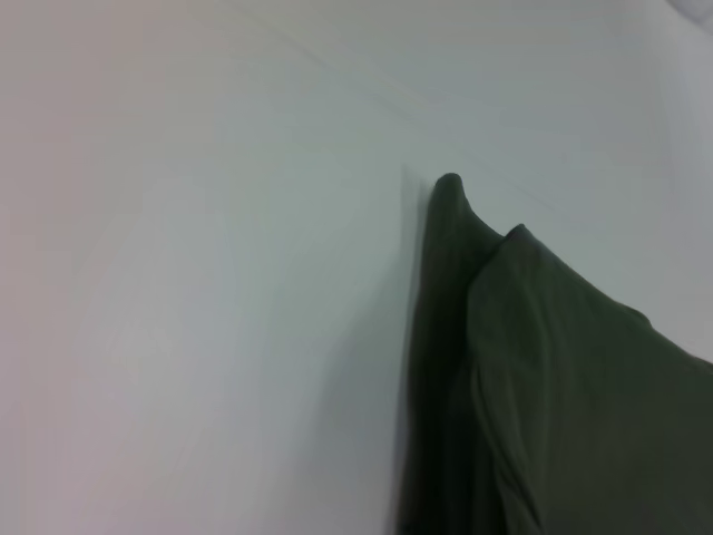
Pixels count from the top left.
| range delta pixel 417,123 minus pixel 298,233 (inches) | 3.8 |
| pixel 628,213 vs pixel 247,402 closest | pixel 247,402 |
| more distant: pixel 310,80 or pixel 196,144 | pixel 310,80 |
